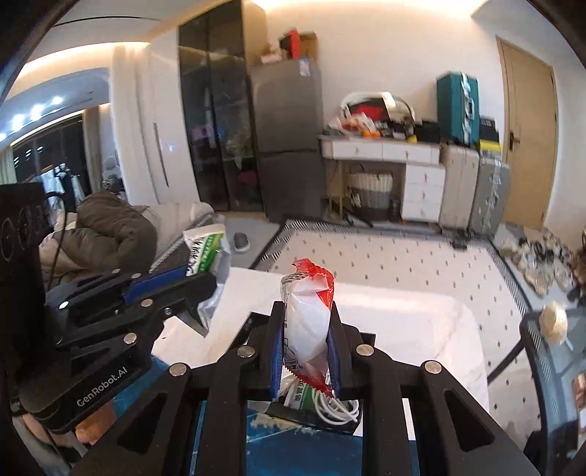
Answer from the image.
Operator: Point to a red-and-white packet, then give the depth in meters.
Robot: 310,315, 0.10 m
